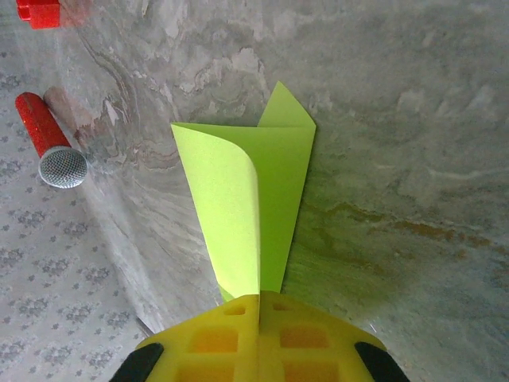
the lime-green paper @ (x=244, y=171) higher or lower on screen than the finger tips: Higher.
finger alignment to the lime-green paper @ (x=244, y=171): 0 centimeters to the left and 3 centimeters up.
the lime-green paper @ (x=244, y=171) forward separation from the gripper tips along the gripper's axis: 3 centimeters.
